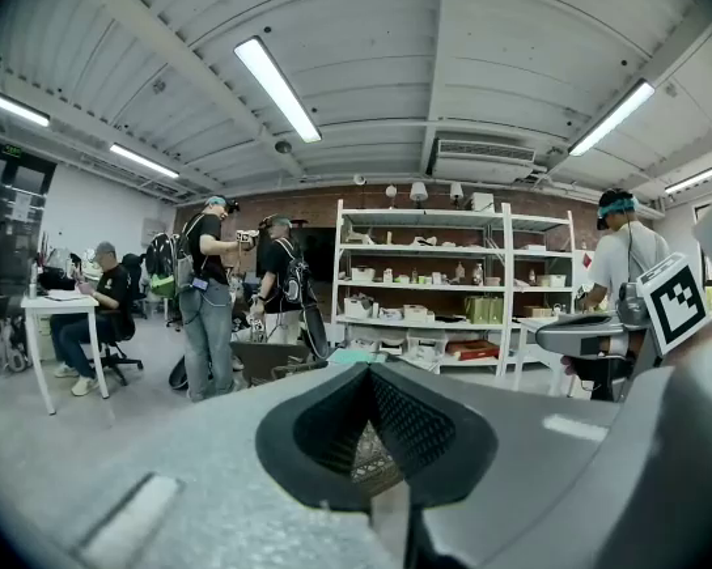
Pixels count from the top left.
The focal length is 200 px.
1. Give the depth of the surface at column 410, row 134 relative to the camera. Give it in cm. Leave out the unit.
197.7
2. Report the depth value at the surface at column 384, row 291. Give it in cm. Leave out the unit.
271.1
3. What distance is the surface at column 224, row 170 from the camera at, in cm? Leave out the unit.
293.3
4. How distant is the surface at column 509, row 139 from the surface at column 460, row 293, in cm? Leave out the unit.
213.0
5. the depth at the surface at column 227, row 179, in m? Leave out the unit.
3.274
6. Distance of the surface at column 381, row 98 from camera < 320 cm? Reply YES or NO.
YES.
